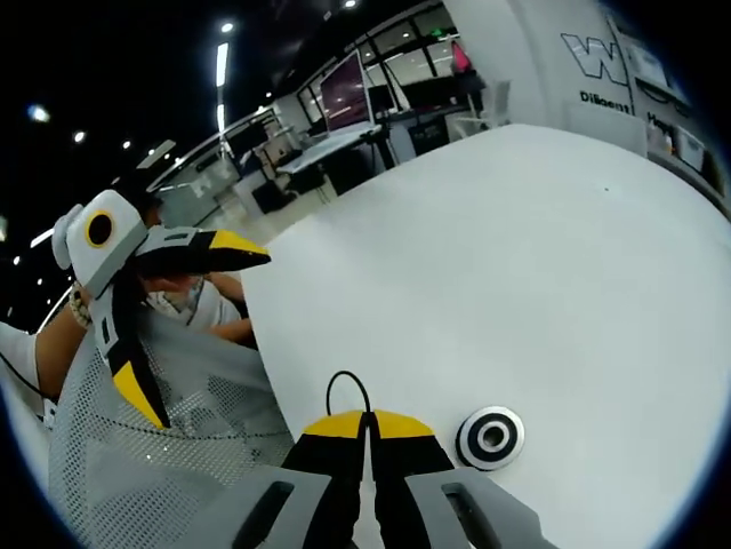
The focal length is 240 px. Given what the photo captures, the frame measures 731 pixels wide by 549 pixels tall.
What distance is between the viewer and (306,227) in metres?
0.466

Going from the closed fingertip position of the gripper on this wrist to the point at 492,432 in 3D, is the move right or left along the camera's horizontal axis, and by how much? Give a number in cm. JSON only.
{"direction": "right", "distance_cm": 7.1}

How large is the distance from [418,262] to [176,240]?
24.8 cm

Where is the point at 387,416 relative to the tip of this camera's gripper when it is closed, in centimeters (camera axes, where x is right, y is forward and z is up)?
(0.4, -2.9, 0.6)

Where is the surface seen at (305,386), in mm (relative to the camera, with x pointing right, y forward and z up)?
(-58, 206, -89)

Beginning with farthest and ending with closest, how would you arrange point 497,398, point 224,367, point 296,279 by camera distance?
point 296,279
point 224,367
point 497,398

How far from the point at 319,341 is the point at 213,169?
5.574 metres

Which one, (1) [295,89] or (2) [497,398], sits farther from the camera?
(1) [295,89]

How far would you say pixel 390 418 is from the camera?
9.5 cm

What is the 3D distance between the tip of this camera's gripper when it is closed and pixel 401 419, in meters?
0.035

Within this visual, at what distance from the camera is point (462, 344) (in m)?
0.186

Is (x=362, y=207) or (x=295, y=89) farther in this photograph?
(x=295, y=89)

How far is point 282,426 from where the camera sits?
0.673 ft

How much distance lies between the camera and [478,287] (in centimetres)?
22.1

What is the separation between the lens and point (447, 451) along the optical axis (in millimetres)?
130

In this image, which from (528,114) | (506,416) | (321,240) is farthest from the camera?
(528,114)

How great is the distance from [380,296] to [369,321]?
0.034m

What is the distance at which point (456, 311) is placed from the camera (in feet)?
0.692

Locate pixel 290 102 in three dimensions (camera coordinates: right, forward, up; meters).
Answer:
(-1.709, 3.933, 4.111)

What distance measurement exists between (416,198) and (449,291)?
0.774ft

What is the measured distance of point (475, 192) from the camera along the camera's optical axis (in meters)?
0.356

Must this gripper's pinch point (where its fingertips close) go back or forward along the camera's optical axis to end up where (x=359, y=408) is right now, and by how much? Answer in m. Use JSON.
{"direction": "forward", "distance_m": 0.050}

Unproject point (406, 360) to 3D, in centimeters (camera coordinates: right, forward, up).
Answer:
(3.1, 19.4, -5.9)

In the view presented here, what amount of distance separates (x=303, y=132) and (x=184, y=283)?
5.616 meters

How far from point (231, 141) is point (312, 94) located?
242.1 centimetres

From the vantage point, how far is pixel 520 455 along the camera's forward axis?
107 millimetres

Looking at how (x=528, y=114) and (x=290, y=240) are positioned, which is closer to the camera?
(x=290, y=240)
